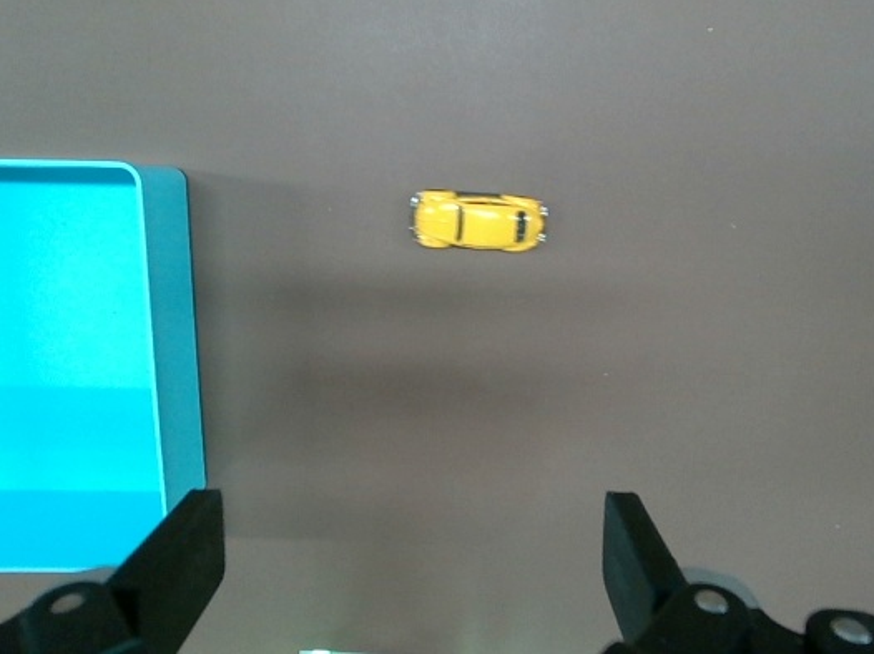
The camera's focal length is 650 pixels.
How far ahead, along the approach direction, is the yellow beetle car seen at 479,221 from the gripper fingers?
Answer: 0.364 metres
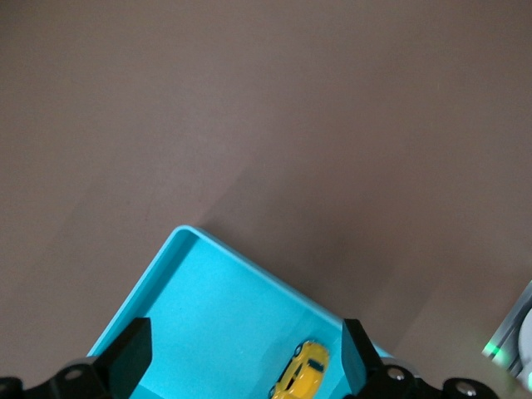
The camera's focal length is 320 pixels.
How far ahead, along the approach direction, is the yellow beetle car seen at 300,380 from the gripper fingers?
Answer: 0.230 metres
